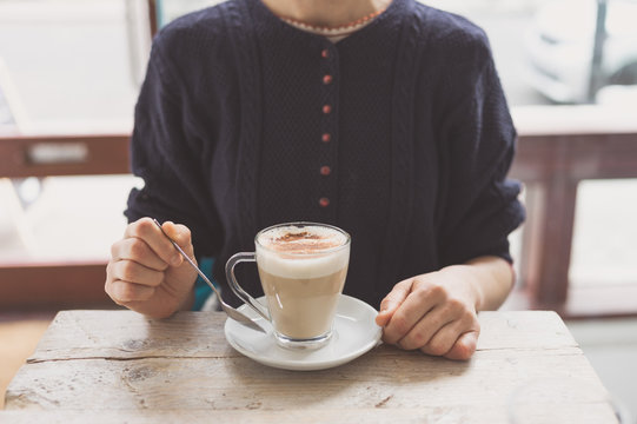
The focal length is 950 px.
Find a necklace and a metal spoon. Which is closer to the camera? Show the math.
Necklace: pixel (333, 28), depth ~ 109.7 cm
Metal spoon: pixel (224, 305), depth ~ 92.1 cm
Depths: 92.1 < 109.7
Closer: metal spoon
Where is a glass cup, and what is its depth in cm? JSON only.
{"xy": [297, 279], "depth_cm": 88.8}
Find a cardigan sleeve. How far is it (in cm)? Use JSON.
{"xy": [476, 161], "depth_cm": 111.2}
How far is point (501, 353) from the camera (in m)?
0.90
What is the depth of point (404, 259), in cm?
114.6
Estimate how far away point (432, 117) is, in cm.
110.9
